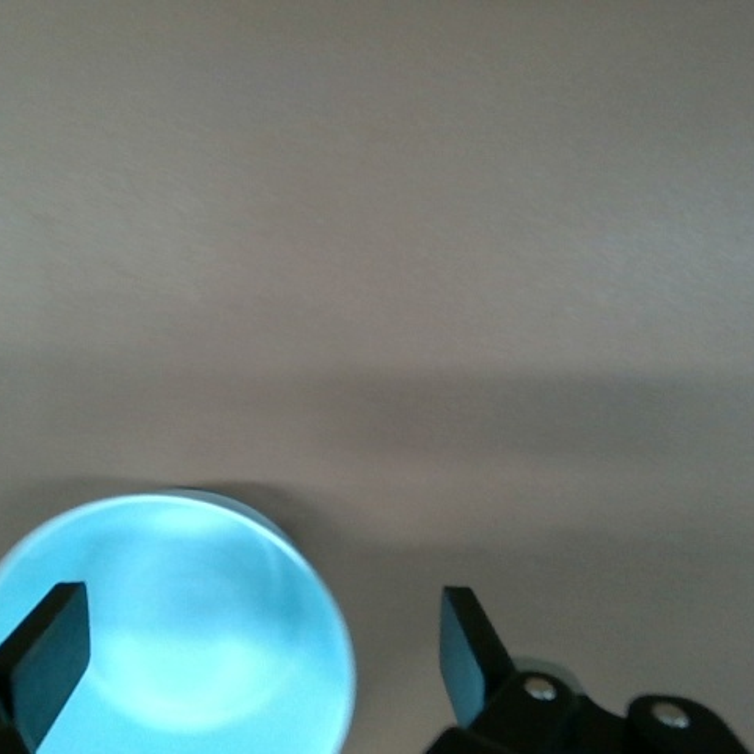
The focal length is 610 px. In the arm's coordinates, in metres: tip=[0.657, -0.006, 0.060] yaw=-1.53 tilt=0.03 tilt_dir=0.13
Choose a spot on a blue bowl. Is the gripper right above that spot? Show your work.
Blue bowl: pixel (220, 644)
Spot straight below the gripper: (280, 526)
Gap right in the picture: about -0.024 m
Gap up in the picture: about -0.045 m
Picture right, in the arm's axes = (cos(yaw), sin(yaw)) = (cos(-1.53), sin(-1.53)) = (0.041, -0.999)
Picture up, in the arm's axes = (-sin(yaw), cos(yaw)) = (0.999, 0.041)
Move = gap right * picture right + gap up * picture up = -0.024 * (0.041, -0.999) + (-0.045) * (0.999, 0.041) = (-0.046, 0.022) m
New position = tip + move = (0.657, -0.006) + (-0.046, 0.022) = (0.611, 0.016) m
Distance to move = sqrt((-0.046)^2 + 0.022^2) = 0.051 m
Lined up (within 0.02 m)? 0.051 >= 0.02, so no
